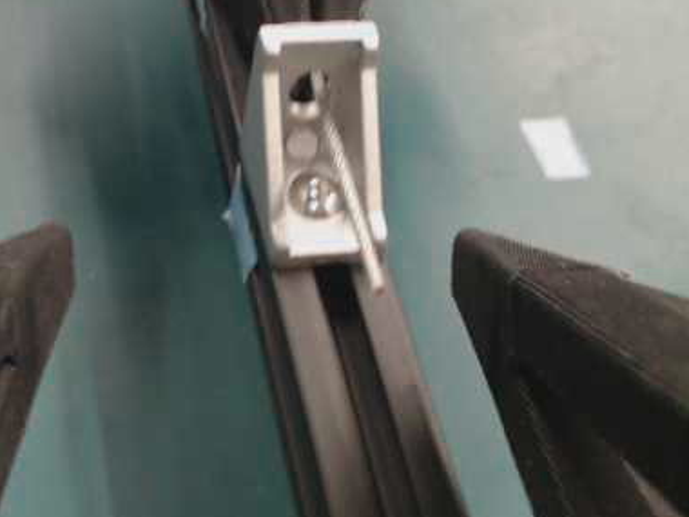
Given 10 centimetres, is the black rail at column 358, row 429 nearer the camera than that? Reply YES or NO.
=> NO
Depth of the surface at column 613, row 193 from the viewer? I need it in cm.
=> The depth is 25.4 centimetres.
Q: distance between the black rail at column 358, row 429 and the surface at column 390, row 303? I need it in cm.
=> Estimated: 2.3 centimetres.
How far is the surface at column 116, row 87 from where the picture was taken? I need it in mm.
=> About 253 millimetres.
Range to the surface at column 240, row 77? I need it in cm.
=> Maybe 20.7 centimetres.
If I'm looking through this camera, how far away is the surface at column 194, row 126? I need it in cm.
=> 25.0 centimetres, roughly.
